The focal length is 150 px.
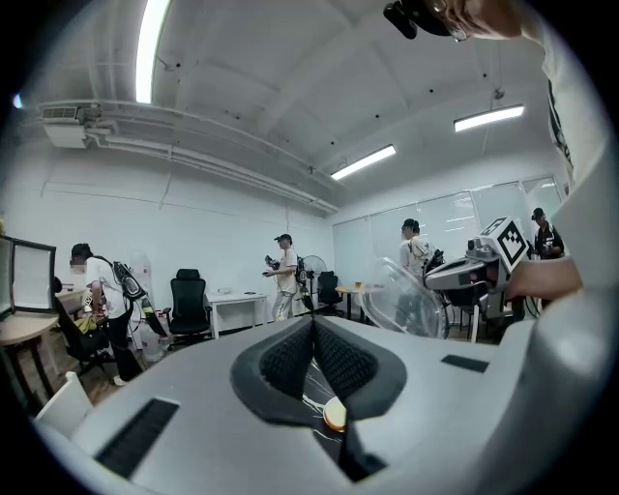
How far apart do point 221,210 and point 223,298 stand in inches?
57.82

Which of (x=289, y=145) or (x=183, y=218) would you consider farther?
(x=289, y=145)

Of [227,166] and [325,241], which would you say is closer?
[227,166]

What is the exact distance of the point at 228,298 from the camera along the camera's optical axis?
1.783 metres

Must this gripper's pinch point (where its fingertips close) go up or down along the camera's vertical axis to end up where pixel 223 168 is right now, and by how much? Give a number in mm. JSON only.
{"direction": "up", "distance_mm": 1260}

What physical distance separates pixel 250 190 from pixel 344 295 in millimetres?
3162

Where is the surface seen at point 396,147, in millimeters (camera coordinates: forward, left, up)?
(2377, -1759, 2046)

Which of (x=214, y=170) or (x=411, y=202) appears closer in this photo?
(x=214, y=170)

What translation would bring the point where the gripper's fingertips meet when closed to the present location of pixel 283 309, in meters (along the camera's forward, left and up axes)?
(1.750, 0.355, -0.788)

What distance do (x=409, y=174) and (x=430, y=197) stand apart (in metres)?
0.687

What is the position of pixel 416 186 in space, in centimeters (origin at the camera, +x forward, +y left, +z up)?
(242.7, -214.3, 123.8)

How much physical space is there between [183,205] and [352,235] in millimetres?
3453

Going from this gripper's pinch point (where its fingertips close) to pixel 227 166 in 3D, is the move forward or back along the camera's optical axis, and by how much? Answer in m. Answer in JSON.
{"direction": "forward", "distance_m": 1.743}

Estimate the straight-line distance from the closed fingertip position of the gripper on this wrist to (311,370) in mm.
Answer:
623

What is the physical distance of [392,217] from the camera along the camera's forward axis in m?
2.782

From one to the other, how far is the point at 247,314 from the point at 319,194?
3261 millimetres

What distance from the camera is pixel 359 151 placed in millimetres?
2655

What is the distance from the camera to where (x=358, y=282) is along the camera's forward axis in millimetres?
2957

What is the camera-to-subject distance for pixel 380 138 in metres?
2.262

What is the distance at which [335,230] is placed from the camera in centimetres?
383.7

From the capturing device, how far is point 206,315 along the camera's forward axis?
1723 mm

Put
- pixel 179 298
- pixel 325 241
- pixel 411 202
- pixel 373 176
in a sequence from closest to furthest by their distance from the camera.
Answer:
1. pixel 179 298
2. pixel 411 202
3. pixel 373 176
4. pixel 325 241

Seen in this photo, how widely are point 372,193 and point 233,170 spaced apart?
288.7cm

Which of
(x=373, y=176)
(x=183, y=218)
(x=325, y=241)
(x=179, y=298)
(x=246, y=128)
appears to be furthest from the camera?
(x=325, y=241)

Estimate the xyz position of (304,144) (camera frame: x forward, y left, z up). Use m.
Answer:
(2.657, 0.114, 2.139)

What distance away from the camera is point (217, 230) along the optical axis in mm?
2177

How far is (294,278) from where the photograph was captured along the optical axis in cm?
198.4
